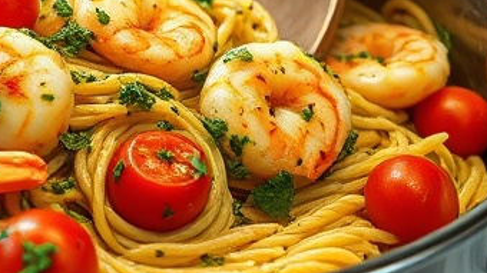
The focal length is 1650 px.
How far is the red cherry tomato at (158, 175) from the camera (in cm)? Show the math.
Edges: (105, 181), (211, 181)
Real span ≈ 2.9 cm
Span in the image = 211 - 105 = 106 px
Depth = focal length · real span / span in the image = 1650 · 2.9 / 106 = 45.1 cm
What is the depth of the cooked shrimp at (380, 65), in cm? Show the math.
Edges: (325, 64), (450, 64)
Real span ≈ 3.9 cm
Span in the image = 450 - 325 = 125 px
Depth = focal length · real span / span in the image = 1650 · 3.9 / 125 = 51.5 cm
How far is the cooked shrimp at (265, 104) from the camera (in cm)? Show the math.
Edges: (199, 113), (351, 113)
Real span ≈ 4.3 cm
Span in the image = 351 - 199 = 152 px
Depth = focal length · real span / span in the image = 1650 · 4.3 / 152 = 46.7 cm
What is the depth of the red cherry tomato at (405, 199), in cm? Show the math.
Edges: (363, 197), (459, 197)
Real span ≈ 2.6 cm
Span in the image = 459 - 363 = 96 px
Depth = focal length · real span / span in the image = 1650 · 2.6 / 96 = 44.7 cm
